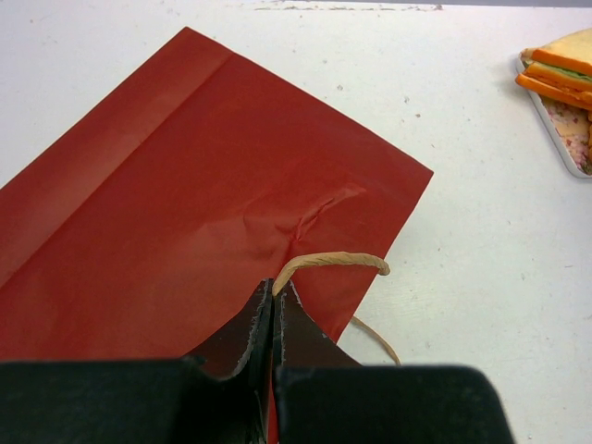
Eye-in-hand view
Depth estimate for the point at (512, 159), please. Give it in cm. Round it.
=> It's roughly 46 cm from the lens.
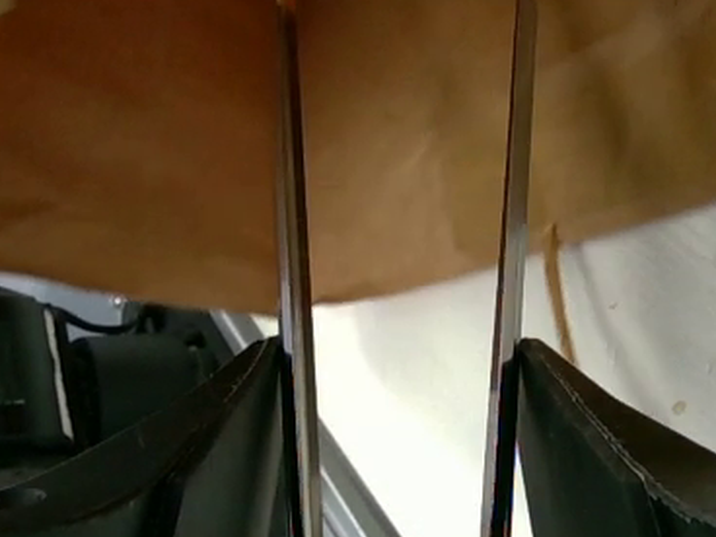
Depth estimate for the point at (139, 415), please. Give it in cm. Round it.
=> It's roughly 36 cm from the lens.
